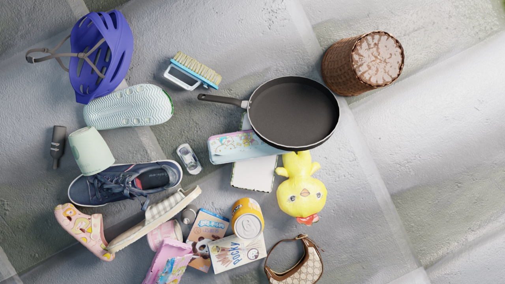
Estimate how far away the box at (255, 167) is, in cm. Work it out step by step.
Opposite edges: (245, 111), (232, 186)
Real size parallel to the image plane ≈ 20.0 cm
Size in pixels = sqrt((245 - 232)^2 + (186 - 111)^2) = 76 px
Focal length ≈ 360 px
Distance = focal length * real size / size in pixels = 360 * 20.0 / 76 = 94.7 cm
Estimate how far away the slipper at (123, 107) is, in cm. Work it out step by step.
Opposite edges: (83, 110), (172, 102)
Real size parallel to the image plane ≈ 22.7 cm
Size in pixels = sqrt((172 - 83)^2 + (110 - 102)^2) = 89 px
Distance = focal length * real size / size in pixels = 360 * 22.7 / 89 = 91.8 cm
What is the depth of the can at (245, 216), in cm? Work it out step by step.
Opposite edges: (247, 197), (247, 240)
Real size parallel to the image plane ≈ 11.0 cm
Size in pixels = 240 - 197 = 43 px
Distance = focal length * real size / size in pixels = 360 * 11.0 / 43 = 92.1 cm
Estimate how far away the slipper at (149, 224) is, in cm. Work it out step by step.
Opposite edges: (106, 247), (199, 187)
Real size parallel to the image plane ≈ 28.0 cm
Size in pixels = sqrt((199 - 106)^2 + (247 - 187)^2) = 111 px
Distance = focal length * real size / size in pixels = 360 * 28.0 / 111 = 90.8 cm
